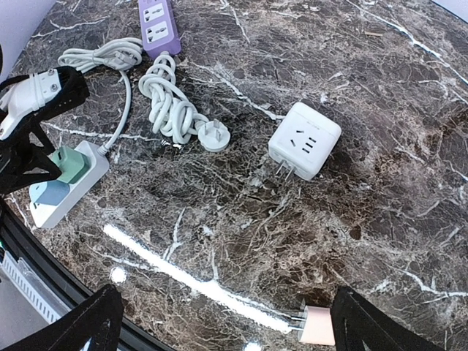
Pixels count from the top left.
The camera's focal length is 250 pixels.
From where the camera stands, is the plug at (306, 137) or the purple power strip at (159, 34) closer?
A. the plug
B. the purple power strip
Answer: A.
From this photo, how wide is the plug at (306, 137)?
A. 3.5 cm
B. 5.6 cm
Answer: B.
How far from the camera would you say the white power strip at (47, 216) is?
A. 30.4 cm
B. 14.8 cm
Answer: A.
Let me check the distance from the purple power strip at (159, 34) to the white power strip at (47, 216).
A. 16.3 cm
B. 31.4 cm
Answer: B.
